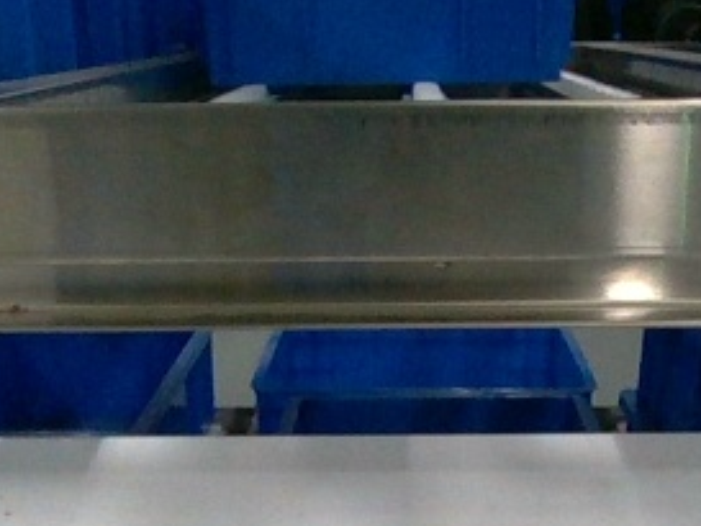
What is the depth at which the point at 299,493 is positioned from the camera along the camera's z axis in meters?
0.497

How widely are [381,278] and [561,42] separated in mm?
532

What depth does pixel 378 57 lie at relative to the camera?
945mm

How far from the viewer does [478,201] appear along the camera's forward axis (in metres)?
0.459

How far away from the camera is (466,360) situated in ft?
4.838

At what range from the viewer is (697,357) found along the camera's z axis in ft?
2.888

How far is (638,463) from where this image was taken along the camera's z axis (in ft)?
1.670

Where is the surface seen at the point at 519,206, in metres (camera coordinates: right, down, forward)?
(0.073, -0.024, 0.459)

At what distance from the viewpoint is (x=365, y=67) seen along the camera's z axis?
94.7cm

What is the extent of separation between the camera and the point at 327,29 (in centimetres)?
93.8

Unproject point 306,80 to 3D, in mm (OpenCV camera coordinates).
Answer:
(-37, -156, 952)

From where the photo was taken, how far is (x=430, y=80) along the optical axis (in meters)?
0.947

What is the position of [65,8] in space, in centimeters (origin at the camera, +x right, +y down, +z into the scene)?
(-21.9, -19.3, 86.0)
